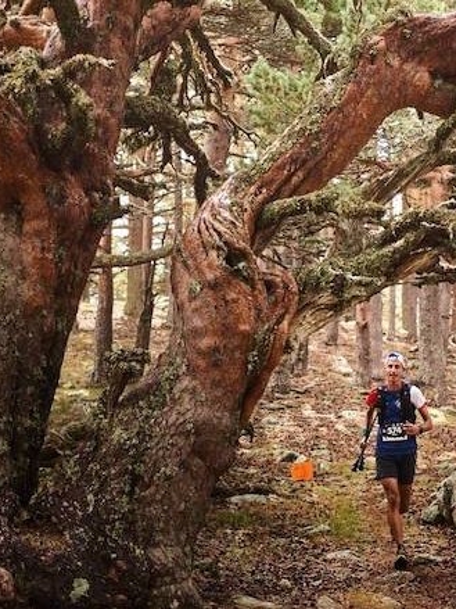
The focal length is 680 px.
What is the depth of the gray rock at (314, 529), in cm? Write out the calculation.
Endpoints: (302, 531), (330, 527)
True size ≈ 34.9 cm
Size in the image = √((330 − 302)² + (531 − 527)²) = 28 px
Depth = focal length × true size ÷ size in the image = 680 × 34.9 ÷ 28 = 847.6 cm
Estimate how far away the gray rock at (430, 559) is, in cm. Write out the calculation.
Endpoints: (413, 560), (444, 560)
True size ≈ 34.0 cm
Size in the image = 444 − 413 = 31 px
Depth = focal length × true size ÷ size in the image = 680 × 34.0 ÷ 31 = 745.8 cm
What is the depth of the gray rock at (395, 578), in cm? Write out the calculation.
Endpoints: (380, 578), (415, 579)
True size ≈ 34.9 cm
Size in the image = √((415 − 380)² + (579 − 578)²) = 35 px
Depth = focal length × true size ÷ size in the image = 680 × 34.9 ÷ 35 = 678.1 cm
